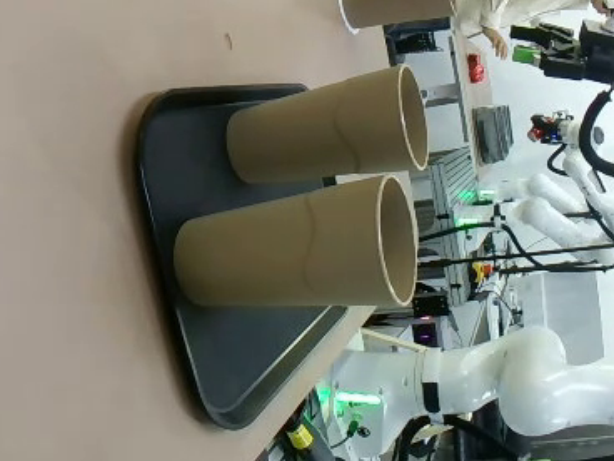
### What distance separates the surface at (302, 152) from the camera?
Roughly 0.488 meters from the viewpoint.

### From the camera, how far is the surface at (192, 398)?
0.433 meters or so.

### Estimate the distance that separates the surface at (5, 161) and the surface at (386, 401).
It comes to 0.734 meters.

